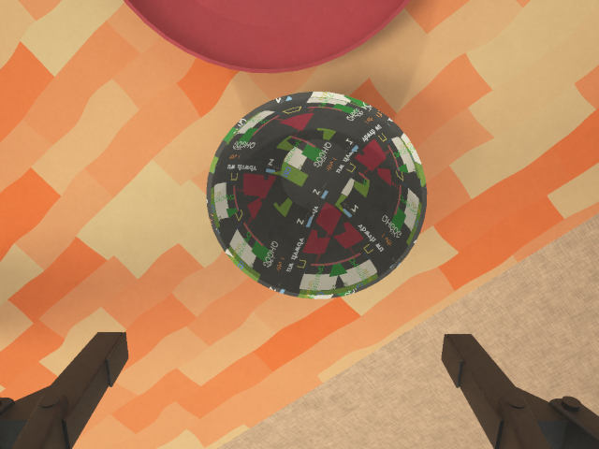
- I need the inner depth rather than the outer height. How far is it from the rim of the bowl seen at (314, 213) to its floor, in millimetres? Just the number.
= 60
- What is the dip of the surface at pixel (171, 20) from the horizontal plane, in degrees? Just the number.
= 41
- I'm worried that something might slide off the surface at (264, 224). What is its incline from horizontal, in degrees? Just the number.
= 54
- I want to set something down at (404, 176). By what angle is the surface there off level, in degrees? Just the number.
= 63
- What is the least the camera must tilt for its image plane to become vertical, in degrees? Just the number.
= 66
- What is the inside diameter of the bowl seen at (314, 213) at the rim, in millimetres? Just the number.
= 127
